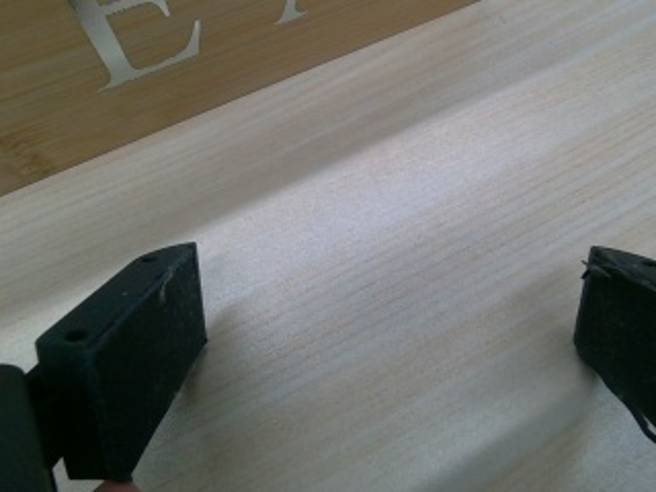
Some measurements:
How far into the scene is the spot at pixel x=611, y=136, counting from the camera? Roughly is fine. Write numbers in words.
One hundred twenty-two millimetres
How far into the scene is the lettered wooden tea box @ x=70, y=93, counting from the camera? Roughly is fine. Write numbers in words.
One hundred ten millimetres
How far into the scene is the spot at pixel x=552, y=462, counting from the camera? Roughly is fine. Write numbers in words.
Eighty-five millimetres
How far into the scene is the spot at pixel x=117, y=76, counting from the camera? Roughly is fine. Write numbers in words.
One hundred twelve millimetres
How far into the scene is the spot at pixel x=99, y=87, counting from the camera? Roughly is fine. Write numbers in words.
One hundred twelve millimetres
How far into the scene is the spot at pixel x=251, y=257, counting from the camera? Roughly is fine. Write numbers in words.
One hundred ten millimetres
Where along the depth axis is the spot at pixel x=431, y=130, counting from the camera? Roughly is fine. Write numbers in words.
One hundred twenty-six millimetres
